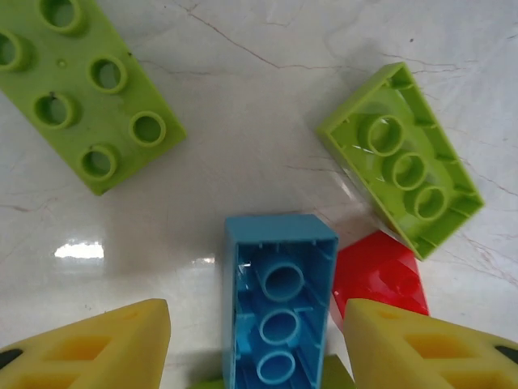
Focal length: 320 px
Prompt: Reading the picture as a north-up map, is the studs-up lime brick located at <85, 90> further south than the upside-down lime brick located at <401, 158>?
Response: no

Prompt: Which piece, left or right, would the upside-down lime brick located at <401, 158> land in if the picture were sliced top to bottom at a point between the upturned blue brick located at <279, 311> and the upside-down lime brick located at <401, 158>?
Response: right

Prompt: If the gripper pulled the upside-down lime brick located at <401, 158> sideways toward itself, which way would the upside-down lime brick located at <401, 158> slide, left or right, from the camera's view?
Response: left

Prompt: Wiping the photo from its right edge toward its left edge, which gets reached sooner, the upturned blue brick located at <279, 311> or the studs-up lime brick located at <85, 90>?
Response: the upturned blue brick

